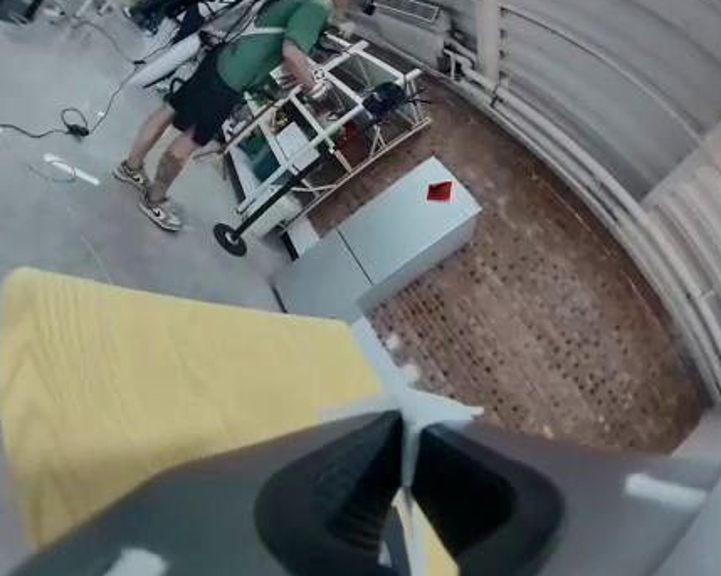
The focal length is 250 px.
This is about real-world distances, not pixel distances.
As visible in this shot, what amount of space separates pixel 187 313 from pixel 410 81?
244.2 centimetres

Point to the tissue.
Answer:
(424, 405)

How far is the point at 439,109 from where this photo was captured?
2.291 metres

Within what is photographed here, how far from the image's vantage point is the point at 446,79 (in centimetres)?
220.1

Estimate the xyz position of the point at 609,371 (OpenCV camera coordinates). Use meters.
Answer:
(1.874, 0.664, 1.340)

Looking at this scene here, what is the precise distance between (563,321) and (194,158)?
130.97 inches

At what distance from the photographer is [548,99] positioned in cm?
157.0

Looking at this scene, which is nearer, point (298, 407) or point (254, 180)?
point (298, 407)

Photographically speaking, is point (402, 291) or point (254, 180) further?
point (254, 180)

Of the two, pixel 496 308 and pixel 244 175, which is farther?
pixel 244 175

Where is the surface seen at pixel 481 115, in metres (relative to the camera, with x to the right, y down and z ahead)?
(1.194, -1.799, 2.105)

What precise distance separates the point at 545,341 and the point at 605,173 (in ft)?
4.441

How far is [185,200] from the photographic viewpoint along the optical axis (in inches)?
60.79

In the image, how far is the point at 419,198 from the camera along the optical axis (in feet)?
5.036

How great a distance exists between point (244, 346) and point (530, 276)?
205.1cm

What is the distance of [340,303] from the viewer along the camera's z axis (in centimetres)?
161.7

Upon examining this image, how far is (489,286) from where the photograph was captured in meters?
1.832

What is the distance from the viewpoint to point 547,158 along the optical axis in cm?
165.0
